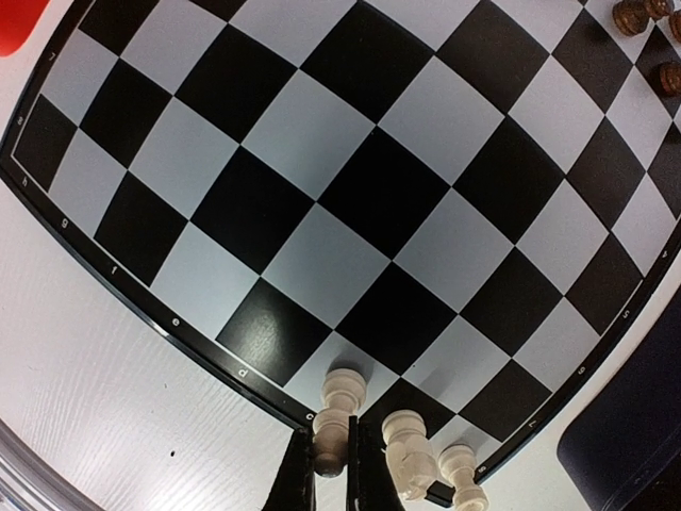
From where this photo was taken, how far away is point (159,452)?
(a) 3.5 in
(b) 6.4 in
b
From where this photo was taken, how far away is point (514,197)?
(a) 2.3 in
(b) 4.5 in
b
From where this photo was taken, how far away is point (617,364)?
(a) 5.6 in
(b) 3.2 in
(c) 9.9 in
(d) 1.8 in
a
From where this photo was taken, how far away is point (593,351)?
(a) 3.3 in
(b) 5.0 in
b
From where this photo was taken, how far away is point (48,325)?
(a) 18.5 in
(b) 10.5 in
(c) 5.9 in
c
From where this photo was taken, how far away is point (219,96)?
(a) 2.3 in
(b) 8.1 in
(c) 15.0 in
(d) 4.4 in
d
